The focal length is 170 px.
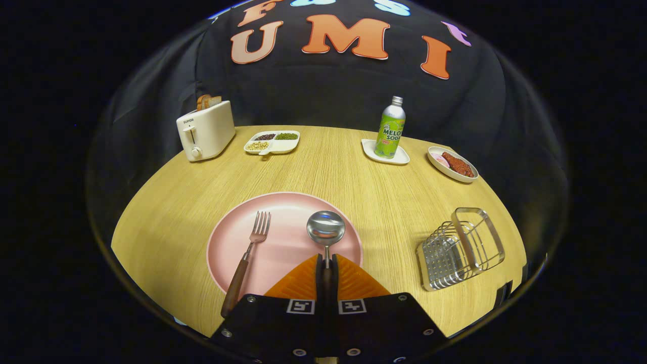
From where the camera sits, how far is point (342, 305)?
62 mm

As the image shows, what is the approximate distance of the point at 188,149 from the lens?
12.91 inches

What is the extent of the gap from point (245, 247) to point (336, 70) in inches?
28.52

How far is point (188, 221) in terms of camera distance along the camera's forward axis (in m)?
0.216

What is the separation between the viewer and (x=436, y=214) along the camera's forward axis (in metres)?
0.272

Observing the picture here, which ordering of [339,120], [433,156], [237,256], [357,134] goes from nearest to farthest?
1. [237,256]
2. [433,156]
3. [357,134]
4. [339,120]

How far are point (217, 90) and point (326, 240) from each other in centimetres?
95.8

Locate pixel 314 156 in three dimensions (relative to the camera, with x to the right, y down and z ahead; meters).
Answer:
(-0.034, -0.096, 0.421)

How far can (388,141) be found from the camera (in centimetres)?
39.0

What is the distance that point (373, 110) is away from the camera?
0.613 meters

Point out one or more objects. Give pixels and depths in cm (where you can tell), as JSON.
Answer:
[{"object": "green soda bottle", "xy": [389, 128], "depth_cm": 36.2}, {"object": "cream toaster", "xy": [204, 131], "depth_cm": 31.5}, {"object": "pink plate", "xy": [288, 207], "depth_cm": 26.2}, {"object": "fork", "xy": [248, 253], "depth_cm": 17.5}, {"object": "wire cutlery holder", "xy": [462, 247]}, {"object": "spoon", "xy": [325, 228]}]

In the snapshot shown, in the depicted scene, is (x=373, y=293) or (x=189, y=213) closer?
(x=373, y=293)

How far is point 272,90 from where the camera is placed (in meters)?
0.585

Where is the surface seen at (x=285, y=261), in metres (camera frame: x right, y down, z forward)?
(-0.054, 0.107, 0.191)

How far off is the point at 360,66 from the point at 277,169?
0.573 metres

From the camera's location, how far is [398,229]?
0.246m

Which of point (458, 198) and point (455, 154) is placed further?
point (455, 154)

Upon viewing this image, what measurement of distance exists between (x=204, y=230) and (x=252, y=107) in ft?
2.331
